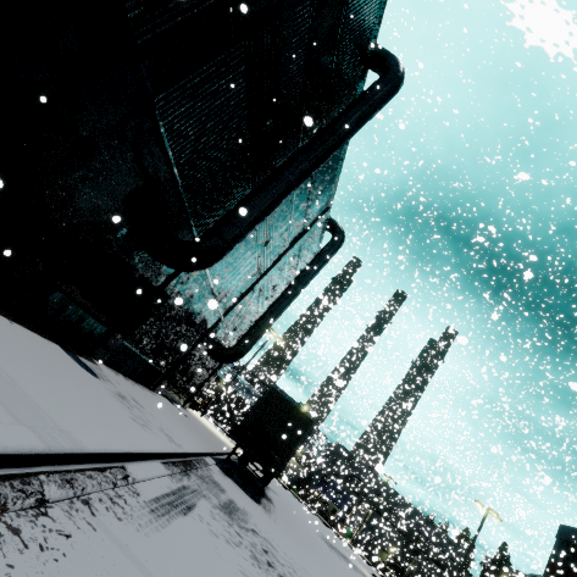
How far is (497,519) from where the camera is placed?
33.7m

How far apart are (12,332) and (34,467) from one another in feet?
14.4

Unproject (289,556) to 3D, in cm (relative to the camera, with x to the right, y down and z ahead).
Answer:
(9, 771, 1186)

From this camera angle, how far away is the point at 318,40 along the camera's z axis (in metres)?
12.1

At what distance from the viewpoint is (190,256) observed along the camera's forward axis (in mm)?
11526

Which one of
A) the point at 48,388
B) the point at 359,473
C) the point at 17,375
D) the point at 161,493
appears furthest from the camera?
the point at 359,473

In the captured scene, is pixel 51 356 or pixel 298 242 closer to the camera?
pixel 51 356

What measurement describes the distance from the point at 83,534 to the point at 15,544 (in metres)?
0.95

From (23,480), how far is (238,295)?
18.5m

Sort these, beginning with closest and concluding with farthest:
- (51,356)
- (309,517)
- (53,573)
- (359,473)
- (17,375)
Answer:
1. (53,573)
2. (17,375)
3. (51,356)
4. (309,517)
5. (359,473)

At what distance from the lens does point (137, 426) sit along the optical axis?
30.1ft

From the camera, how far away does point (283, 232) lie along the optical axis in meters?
21.4

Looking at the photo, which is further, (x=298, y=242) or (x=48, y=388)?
(x=298, y=242)

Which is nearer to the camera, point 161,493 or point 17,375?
point 17,375

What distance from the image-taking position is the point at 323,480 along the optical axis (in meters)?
64.2

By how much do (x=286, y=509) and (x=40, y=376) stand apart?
22.9 meters

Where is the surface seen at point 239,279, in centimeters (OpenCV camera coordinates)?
(-248, -54, 2070)

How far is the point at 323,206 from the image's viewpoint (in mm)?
24602

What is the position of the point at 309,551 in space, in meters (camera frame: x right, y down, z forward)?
(0.91, 10.44, 16.28)

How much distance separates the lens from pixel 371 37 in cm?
1440

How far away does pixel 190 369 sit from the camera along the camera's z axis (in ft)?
79.1

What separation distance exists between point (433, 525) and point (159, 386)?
198 ft

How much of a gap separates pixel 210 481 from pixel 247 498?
391 cm
